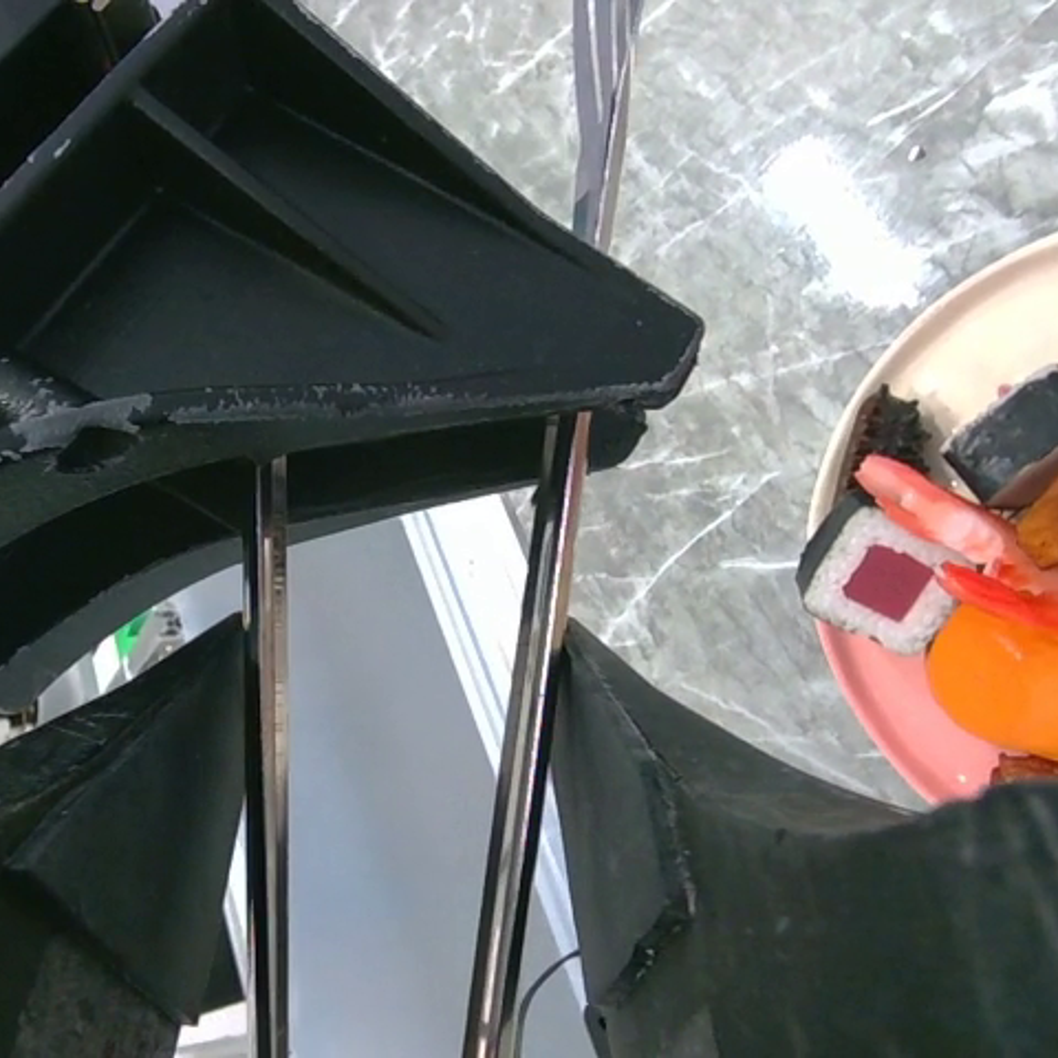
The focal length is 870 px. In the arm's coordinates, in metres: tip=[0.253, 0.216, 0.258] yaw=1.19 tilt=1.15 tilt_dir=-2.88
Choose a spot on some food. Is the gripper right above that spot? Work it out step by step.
Food: at (1010, 452)
Spot straight below the gripper: (935, 560)
Offset right in the picture ~ 0.020 m
Offset up in the picture ~ 0.033 m
Picture right, in the arm's axes = (cos(yaw), sin(yaw)) = (cos(1.19), sin(1.19)) = (0.372, 0.928)
Picture up, in the arm's axes = (-sin(yaw), cos(yaw)) = (-0.928, 0.372)
Move = offset right * picture right + offset up * picture up = 0.020 * (0.372, 0.928) + 0.033 * (-0.928, 0.372) = (-0.023, 0.031) m
Target = tip + move = (0.253, 0.216) + (-0.023, 0.031) = (0.230, 0.247) m
Distance to move = sqrt((-0.023)**2 + 0.031**2) = 0.039 m
Lined up (within 0.02 m)? 0.039 >= 0.02, so no
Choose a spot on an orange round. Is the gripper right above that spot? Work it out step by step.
Orange round: at (1023, 688)
Spot straight below the gripper: (935, 560)
Offset right in the picture ~ 0.024 m
Offset up in the picture ~ -0.036 m
Picture right, in the arm's axes = (cos(yaw), sin(yaw)) = (cos(1.19), sin(1.19)) = (0.372, 0.928)
Picture up, in the arm's axes = (-sin(yaw), cos(yaw)) = (-0.928, 0.372)
Move = offset right * picture right + offset up * picture up = 0.024 * (0.372, 0.928) + (-0.036) * (-0.928, 0.372) = (0.042, 0.009) m
Target = tip + move = (0.253, 0.216) + (0.042, 0.009) = (0.295, 0.225) m
Distance to move = sqrt(0.042**2 + 0.009**2) = 0.043 m
Lined up (within 0.02 m)? 0.043 >= 0.02, so no
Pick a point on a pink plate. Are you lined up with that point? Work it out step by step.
Pink plate: at (1034, 309)
Spot straight below the gripper: (935, 560)
Offset right in the picture ~ 0.011 m
Offset up in the picture ~ 0.080 m
Picture right, in the arm's axes = (cos(yaw), sin(yaw)) = (cos(1.19), sin(1.19)) = (0.372, 0.928)
Picture up, in the arm's axes = (-sin(yaw), cos(yaw)) = (-0.928, 0.372)
Move = offset right * picture right + offset up * picture up = 0.011 * (0.372, 0.928) + 0.080 * (-0.928, 0.372) = (-0.070, 0.040) m
Target = tip + move = (0.253, 0.216) + (-0.070, 0.040) = (0.183, 0.256) m
Distance to move = sqrt((-0.070)**2 + 0.040**2) = 0.081 m
Lined up (within 0.02 m)? 0.081 >= 0.02, so no
